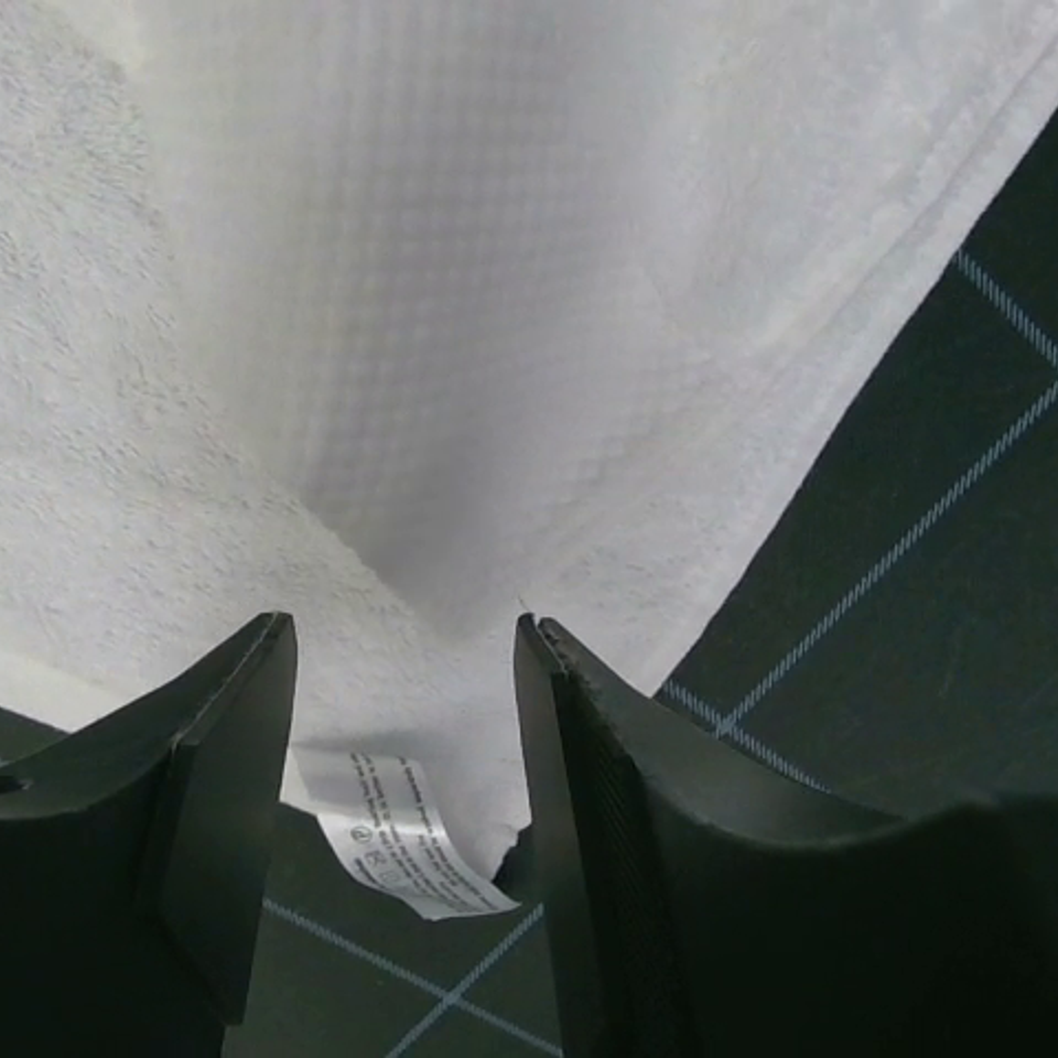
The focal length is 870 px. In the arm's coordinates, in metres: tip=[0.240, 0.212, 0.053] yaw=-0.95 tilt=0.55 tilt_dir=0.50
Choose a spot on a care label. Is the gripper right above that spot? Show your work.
Care label: at (404, 843)
Going straight down, the gripper lands at: (392, 559)
Gap right in the image ~ 0.002 m
Gap up in the image ~ -0.061 m
Image right, in the arm's axes = (cos(yaw), sin(yaw)) = (cos(-0.95), sin(-0.95)) = (0.582, -0.813)
Image up, in the arm's axes = (-sin(yaw), cos(yaw)) = (0.813, 0.582)
Move = gap right * image right + gap up * image up = 0.002 * (0.582, -0.813) + (-0.061) * (0.813, 0.582) = (-0.048, -0.037) m
Goal = tip + move = (0.240, 0.212) + (-0.048, -0.037) = (0.192, 0.175) m
Distance to move = sqrt((-0.048)**2 + (-0.037)**2) = 0.061 m
Lined up (within 0.02 m)? 0.061 >= 0.02, so no
